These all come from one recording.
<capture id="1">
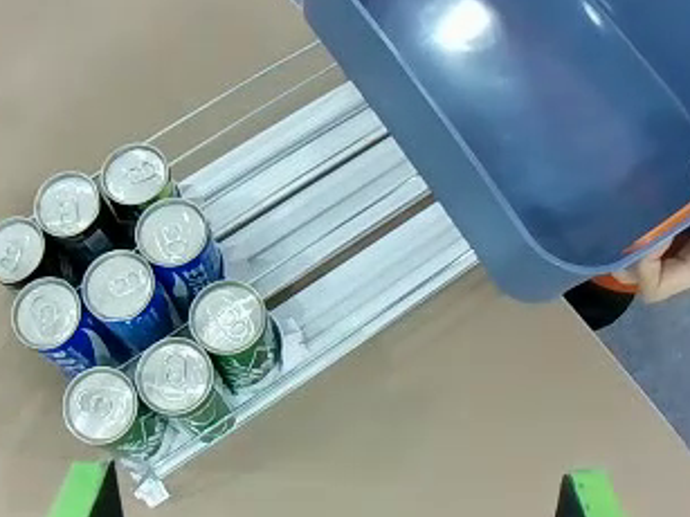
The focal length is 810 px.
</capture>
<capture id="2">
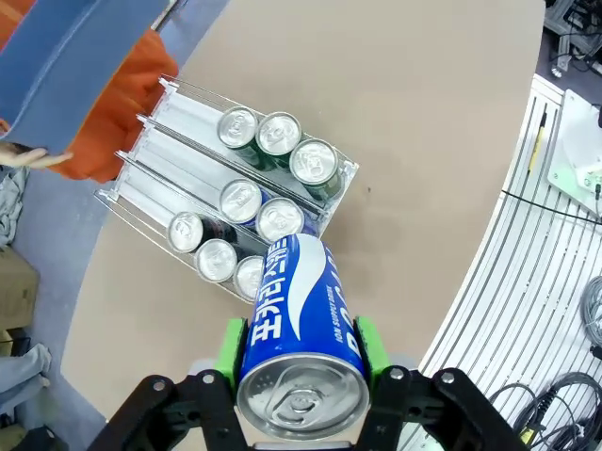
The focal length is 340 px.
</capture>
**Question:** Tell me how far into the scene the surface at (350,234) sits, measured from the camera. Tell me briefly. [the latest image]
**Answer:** The camera is 490 millimetres from the surface at (350,234).

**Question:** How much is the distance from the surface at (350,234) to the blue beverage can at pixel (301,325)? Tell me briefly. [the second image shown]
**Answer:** Estimated: 377 millimetres.

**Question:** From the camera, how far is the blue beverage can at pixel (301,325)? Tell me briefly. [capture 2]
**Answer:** That's 120 millimetres.

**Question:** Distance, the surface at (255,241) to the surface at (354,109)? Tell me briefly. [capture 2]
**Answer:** Just about 255 millimetres.

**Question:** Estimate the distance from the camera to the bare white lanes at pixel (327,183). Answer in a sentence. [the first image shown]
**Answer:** The camera is 715 millimetres from the bare white lanes at pixel (327,183).

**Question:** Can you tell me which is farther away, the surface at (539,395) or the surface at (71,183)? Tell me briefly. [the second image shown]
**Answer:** The surface at (71,183) is deeper.

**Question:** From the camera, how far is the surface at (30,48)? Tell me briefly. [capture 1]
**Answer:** Roughly 777 millimetres.

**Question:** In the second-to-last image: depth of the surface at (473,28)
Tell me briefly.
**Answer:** Depth: 546 millimetres.

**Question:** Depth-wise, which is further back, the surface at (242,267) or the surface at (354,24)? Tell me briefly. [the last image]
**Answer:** The surface at (354,24), by depth.

